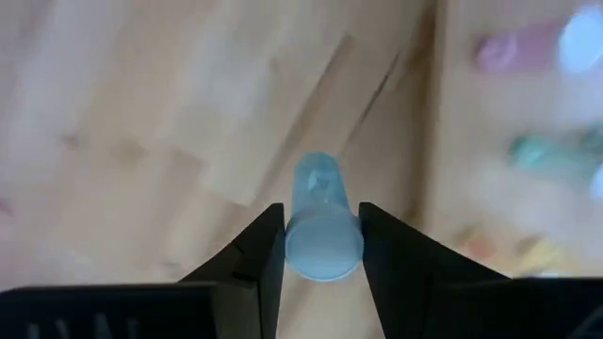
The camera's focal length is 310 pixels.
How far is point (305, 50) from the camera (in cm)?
22.3
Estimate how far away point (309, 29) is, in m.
0.22
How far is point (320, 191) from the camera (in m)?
0.11
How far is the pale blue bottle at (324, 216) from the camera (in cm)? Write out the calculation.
Real size: about 2.1 cm
Edge pixels: (290, 216), (357, 216)
Size in pixels = 357 - 290 = 67 px
Distance from the camera = focal length * real size / size in pixels = 310 * 2.1 / 67 = 9.7 cm
